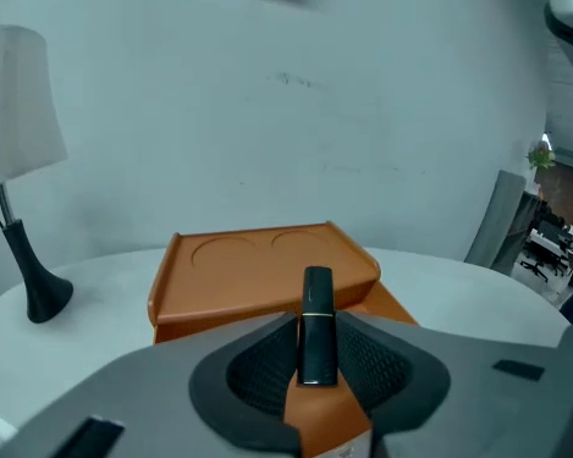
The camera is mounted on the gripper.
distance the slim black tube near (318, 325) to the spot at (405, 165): 17.1 inches
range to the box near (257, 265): 8.3 inches
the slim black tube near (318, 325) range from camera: 4.0 inches
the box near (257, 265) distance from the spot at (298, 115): 10.0 inches
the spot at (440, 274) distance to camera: 11.5 inches
